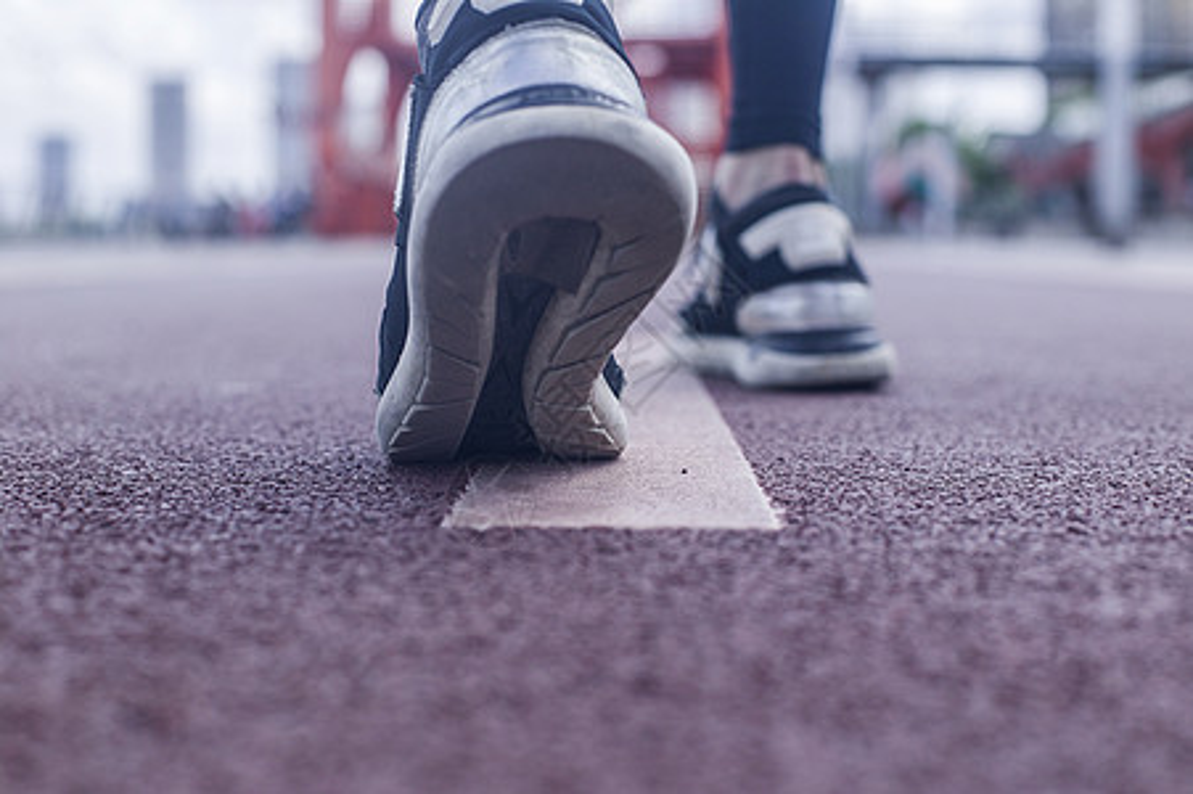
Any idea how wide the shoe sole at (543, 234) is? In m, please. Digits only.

0.087

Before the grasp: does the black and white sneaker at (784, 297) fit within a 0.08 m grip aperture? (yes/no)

No.

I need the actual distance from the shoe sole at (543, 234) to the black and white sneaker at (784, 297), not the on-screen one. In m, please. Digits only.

0.301

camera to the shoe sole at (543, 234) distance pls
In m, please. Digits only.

0.670

